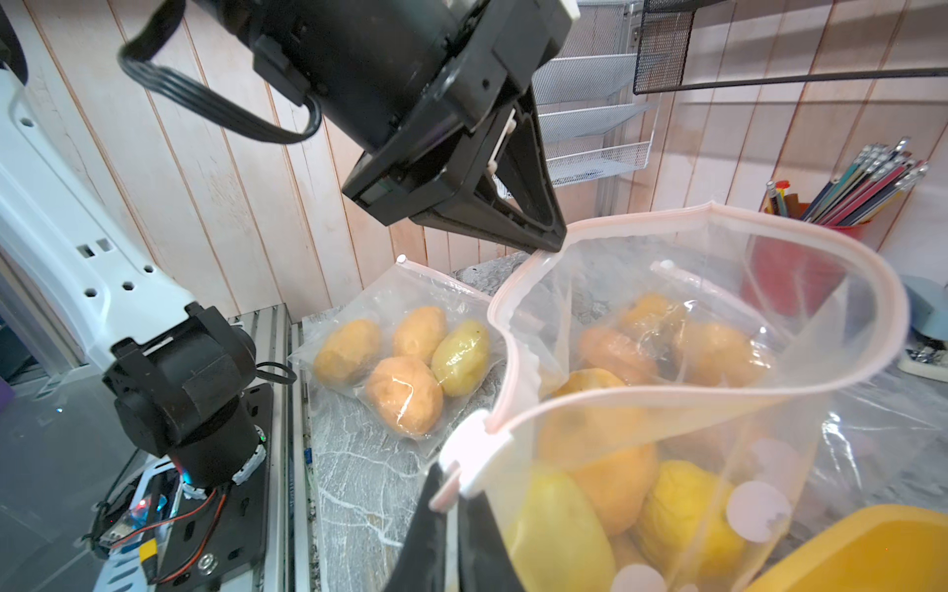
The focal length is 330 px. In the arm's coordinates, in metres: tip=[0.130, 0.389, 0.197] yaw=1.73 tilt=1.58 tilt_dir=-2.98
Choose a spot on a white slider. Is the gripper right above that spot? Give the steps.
White slider: at (474, 449)
Where the gripper would land: (457, 480)
Gap right in the image ≈ 0.006 m
Gap up in the image ≈ -0.005 m (as if seen from straight overhead; perspective puts the point's pixel above the landing spot)
Image right, in the arm's axes = (cos(yaw), sin(yaw)) = (cos(1.73), sin(1.73)) = (-0.159, 0.987)
Image up, in the arm's axes = (-sin(yaw), cos(yaw)) = (-0.987, -0.159)
Move = gap right × image right + gap up × image up = 0.006 × (-0.159, 0.987) + (-0.005) × (-0.987, -0.159) = (0.004, 0.007) m
New position = tip + move = (0.130, 0.389) + (0.004, 0.007) = (0.134, 0.396) m
Distance to move = √(0.004² + 0.007²) = 0.008 m
Lined up (within 0.02 m)? 0.008 < 0.02, so yes
